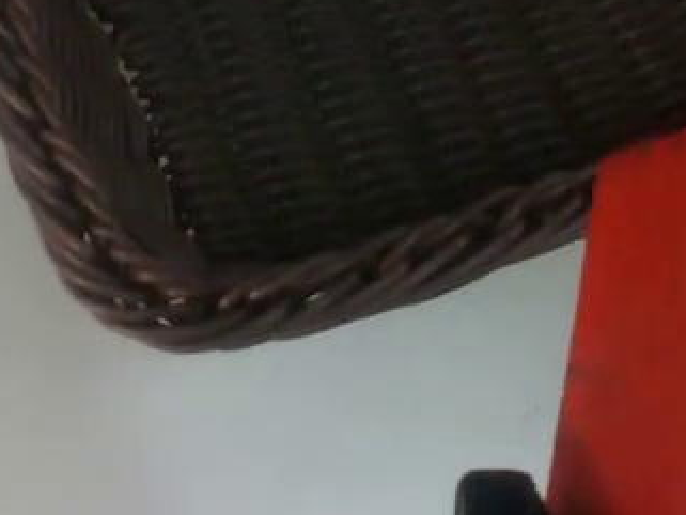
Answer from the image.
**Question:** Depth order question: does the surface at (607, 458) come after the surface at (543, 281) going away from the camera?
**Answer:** no

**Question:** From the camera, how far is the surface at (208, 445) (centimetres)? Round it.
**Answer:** Roughly 33 cm from the viewpoint.

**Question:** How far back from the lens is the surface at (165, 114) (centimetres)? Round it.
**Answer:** Looks like 34 cm.

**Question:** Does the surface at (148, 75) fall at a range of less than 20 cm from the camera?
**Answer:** no

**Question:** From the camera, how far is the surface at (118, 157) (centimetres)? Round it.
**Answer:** Looks like 31 cm.

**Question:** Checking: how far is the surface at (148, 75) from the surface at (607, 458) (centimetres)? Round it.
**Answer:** My estimate is 25 cm.

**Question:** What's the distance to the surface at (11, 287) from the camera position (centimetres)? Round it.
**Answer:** Its depth is about 34 cm.

